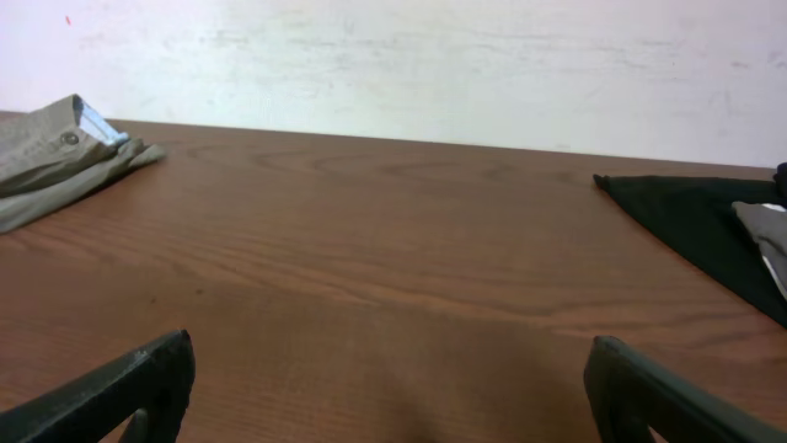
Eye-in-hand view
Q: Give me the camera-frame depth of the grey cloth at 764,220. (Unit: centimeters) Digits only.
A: 36.7
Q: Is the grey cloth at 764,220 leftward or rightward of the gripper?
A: right
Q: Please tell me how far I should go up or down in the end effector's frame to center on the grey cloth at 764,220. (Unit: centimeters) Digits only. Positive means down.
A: 8.2
